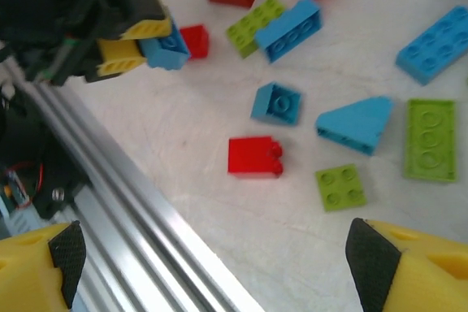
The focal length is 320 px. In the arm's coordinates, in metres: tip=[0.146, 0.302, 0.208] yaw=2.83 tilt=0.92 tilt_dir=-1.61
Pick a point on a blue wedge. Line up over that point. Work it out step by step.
Blue wedge: at (356, 125)
Where the gripper would land: (296, 250)
Gap right in the picture ~ 0.060 m
Gap up in the picture ~ 0.089 m
Picture right, in the arm's axes = (cos(yaw), sin(yaw)) = (cos(2.83), sin(2.83)) = (-0.952, 0.307)
Picture up, in the arm's axes = (-sin(yaw), cos(yaw)) = (-0.307, -0.952)
Move = gap right * picture right + gap up * picture up = 0.060 * (-0.952, 0.307) + 0.089 * (-0.307, -0.952) = (-0.084, -0.066) m
New position = tip + move = (0.146, 0.302) + (-0.084, -0.066) = (0.062, 0.236) m
Length of the move = sqrt((-0.084)**2 + (-0.066)**2) = 0.107 m
Lined up already (within 0.02 m)? 0.107 >= 0.02, so no
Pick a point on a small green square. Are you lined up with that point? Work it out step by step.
Small green square: at (340, 186)
Where the gripper would land: (296, 250)
Gap right in the picture ~ 0.041 m
Gap up in the picture ~ 0.046 m
Picture right, in the arm's axes = (cos(yaw), sin(yaw)) = (cos(2.83), sin(2.83)) = (-0.952, 0.307)
Picture up, in the arm's axes = (-sin(yaw), cos(yaw)) = (-0.307, -0.952)
Move = gap right * picture right + gap up * picture up = 0.041 * (-0.952, 0.307) + 0.046 * (-0.307, -0.952) = (-0.053, -0.031) m
New position = tip + move = (0.146, 0.302) + (-0.053, -0.031) = (0.093, 0.271) m
Length of the move = sqrt((-0.053)**2 + (-0.031)**2) = 0.061 m
Lined up (within 0.02 m)? 0.061 >= 0.02, so no
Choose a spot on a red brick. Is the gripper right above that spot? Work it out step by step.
Red brick: at (254, 157)
Where the gripper would land: (296, 250)
Gap right in the picture ~ -0.022 m
Gap up in the picture ~ 0.073 m
Picture right, in the arm's axes = (cos(yaw), sin(yaw)) = (cos(2.83), sin(2.83)) = (-0.952, 0.307)
Picture up, in the arm's axes = (-sin(yaw), cos(yaw)) = (-0.307, -0.952)
Move = gap right * picture right + gap up * picture up = -0.022 * (-0.952, 0.307) + 0.073 * (-0.307, -0.952) = (-0.001, -0.076) m
New position = tip + move = (0.146, 0.302) + (-0.001, -0.076) = (0.145, 0.226) m
Length of the move = sqrt((-0.001)**2 + (-0.076)**2) = 0.076 m
Lined up (within 0.02 m)? 0.076 >= 0.02, so no
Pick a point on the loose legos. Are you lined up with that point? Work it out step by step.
Loose legos: at (279, 101)
Where the gripper would land: (296, 250)
Gap right in the picture ~ 0.001 m
Gap up in the picture ~ 0.126 m
Picture right, in the arm's axes = (cos(yaw), sin(yaw)) = (cos(2.83), sin(2.83)) = (-0.952, 0.307)
Picture up, in the arm's axes = (-sin(yaw), cos(yaw)) = (-0.307, -0.952)
Move = gap right * picture right + gap up * picture up = 0.001 * (-0.952, 0.307) + 0.126 * (-0.307, -0.952) = (-0.040, -0.120) m
New position = tip + move = (0.146, 0.302) + (-0.040, -0.120) = (0.106, 0.182) m
Length of the move = sqrt((-0.040)**2 + (-0.120)**2) = 0.126 m
Lined up (within 0.02 m)? 0.126 >= 0.02, so no
